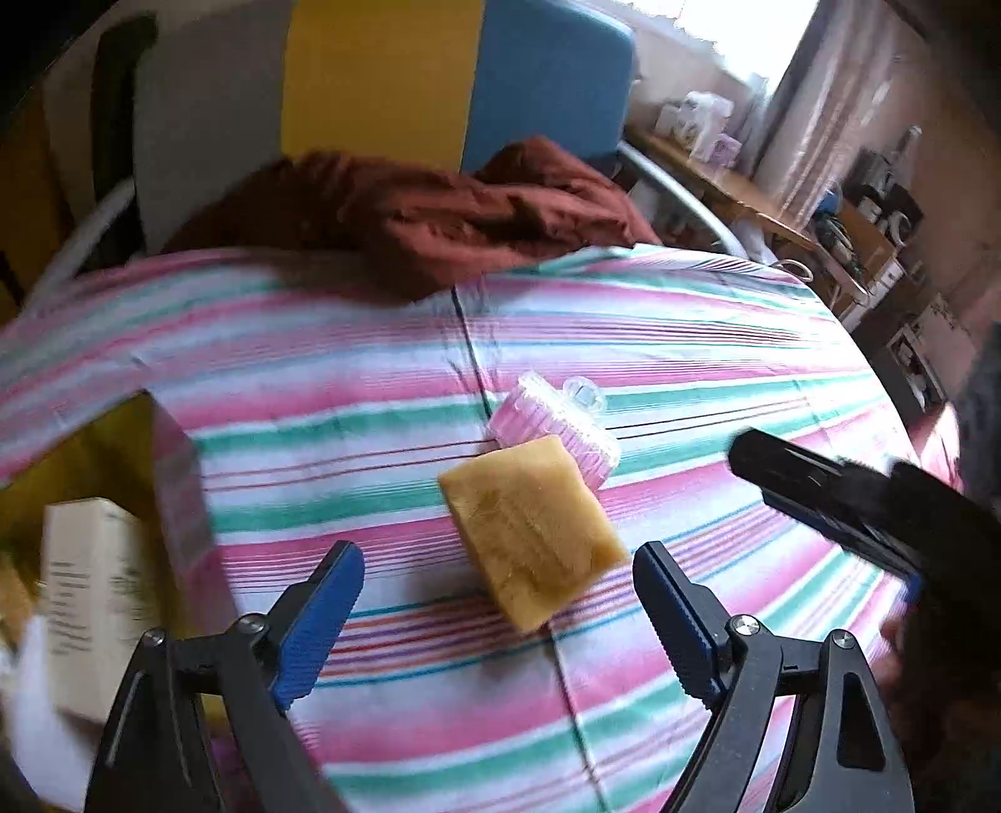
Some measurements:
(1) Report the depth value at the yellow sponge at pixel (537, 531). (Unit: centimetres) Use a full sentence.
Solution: The yellow sponge at pixel (537, 531) is at a depth of 14.4 cm.
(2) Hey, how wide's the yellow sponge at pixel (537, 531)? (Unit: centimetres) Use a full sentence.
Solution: The yellow sponge at pixel (537, 531) is roughly 5.3 cm across.
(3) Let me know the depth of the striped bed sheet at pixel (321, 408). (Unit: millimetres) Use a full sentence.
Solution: The striped bed sheet at pixel (321, 408) is at a depth of 197 mm.
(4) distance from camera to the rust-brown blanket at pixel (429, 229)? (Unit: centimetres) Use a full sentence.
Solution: The distance between the lens and the rust-brown blanket at pixel (429, 229) is 23.7 cm.
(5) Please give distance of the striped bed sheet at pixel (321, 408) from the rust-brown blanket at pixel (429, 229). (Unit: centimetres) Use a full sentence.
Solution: The distance of the striped bed sheet at pixel (321, 408) from the rust-brown blanket at pixel (429, 229) is about 14.4 cm.
